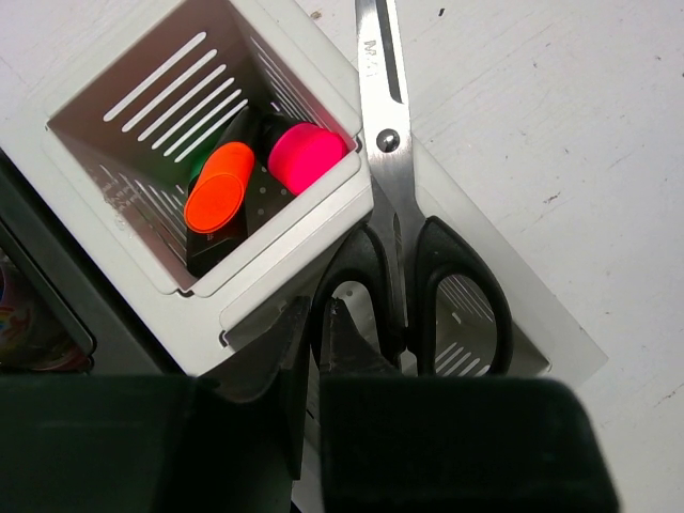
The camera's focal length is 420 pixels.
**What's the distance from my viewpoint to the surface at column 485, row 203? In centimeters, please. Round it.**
~26 cm

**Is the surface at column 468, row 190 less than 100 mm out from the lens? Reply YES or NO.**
NO

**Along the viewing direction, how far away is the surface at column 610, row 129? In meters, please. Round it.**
~0.26 m

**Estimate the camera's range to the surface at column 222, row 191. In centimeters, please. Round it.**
~15 cm

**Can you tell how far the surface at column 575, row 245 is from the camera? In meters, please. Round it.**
~0.26 m

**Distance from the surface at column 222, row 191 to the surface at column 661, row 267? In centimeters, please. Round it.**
~27 cm

